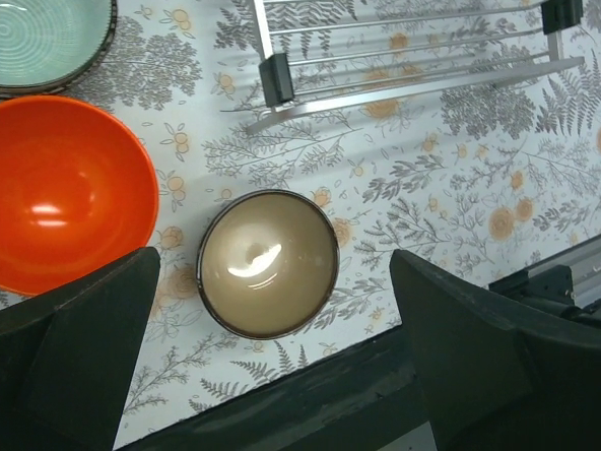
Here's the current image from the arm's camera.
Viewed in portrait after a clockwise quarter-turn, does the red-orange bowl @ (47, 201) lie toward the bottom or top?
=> Top.
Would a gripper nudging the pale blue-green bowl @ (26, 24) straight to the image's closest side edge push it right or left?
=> Left.
